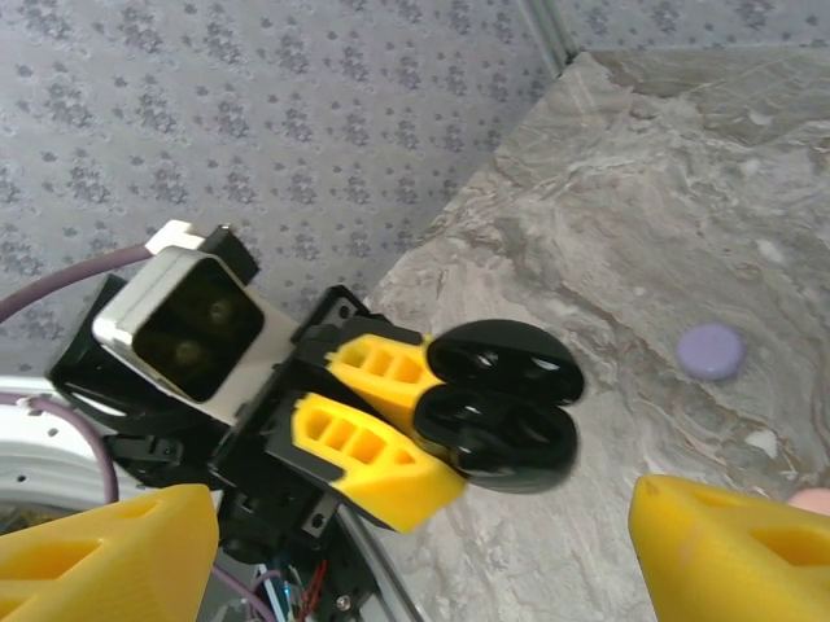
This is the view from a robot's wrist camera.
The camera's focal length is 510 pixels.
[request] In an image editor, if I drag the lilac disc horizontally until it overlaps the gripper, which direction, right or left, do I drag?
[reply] left
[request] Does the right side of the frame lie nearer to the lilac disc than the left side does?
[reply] yes
